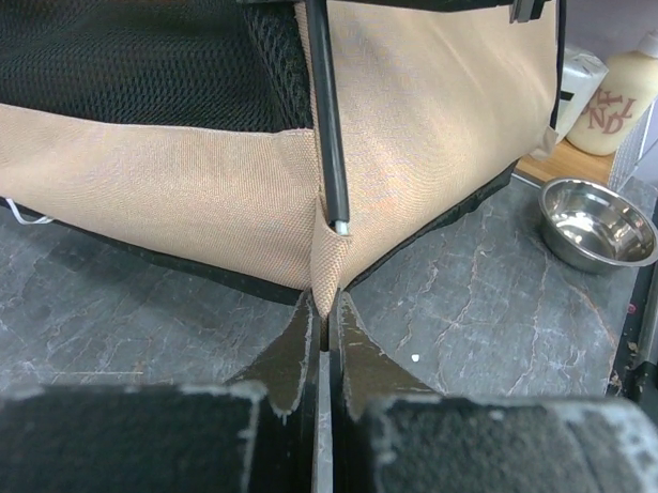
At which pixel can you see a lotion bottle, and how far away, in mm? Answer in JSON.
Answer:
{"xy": [620, 101], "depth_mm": 577}

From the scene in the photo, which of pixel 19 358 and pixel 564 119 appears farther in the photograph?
pixel 564 119

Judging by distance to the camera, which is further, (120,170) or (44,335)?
(44,335)

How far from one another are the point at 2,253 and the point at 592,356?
1.729 ft

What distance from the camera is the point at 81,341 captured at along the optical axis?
1.145 feet

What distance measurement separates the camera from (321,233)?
0.129m

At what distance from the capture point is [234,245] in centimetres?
15.8

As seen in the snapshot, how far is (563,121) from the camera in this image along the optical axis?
1.956 feet

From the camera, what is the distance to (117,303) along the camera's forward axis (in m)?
0.375

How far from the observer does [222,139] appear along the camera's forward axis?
15.9 cm

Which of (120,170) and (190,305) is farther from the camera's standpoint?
(190,305)

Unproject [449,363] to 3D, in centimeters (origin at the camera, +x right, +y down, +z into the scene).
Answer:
(10.3, 9.9, 39.1)

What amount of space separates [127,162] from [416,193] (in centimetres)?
11.2

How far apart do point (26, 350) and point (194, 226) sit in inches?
10.15

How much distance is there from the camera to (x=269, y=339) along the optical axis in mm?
377

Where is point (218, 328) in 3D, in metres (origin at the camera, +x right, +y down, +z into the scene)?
(-0.089, 0.067, 0.376)

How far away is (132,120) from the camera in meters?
0.183

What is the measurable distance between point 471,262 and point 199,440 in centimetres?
47.0
